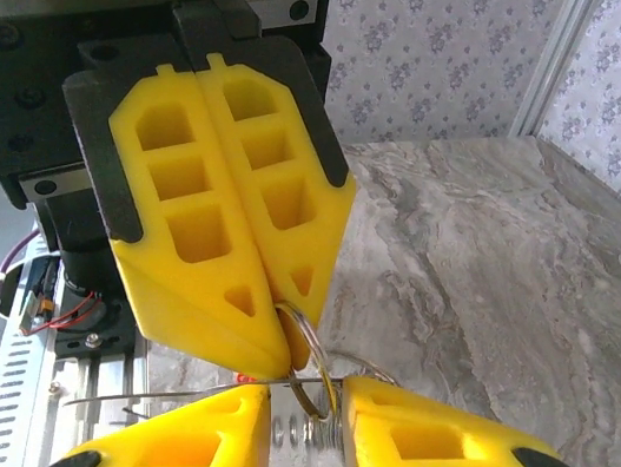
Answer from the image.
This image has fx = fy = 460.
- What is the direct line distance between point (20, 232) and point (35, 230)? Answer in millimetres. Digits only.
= 33
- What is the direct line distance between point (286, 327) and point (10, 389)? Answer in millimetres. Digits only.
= 410
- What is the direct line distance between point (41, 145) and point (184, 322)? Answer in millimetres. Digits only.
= 67
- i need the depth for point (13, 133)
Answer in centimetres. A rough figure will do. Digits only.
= 11
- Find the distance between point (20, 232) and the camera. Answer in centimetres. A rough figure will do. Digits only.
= 53
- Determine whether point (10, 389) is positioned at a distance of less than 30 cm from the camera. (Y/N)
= N.
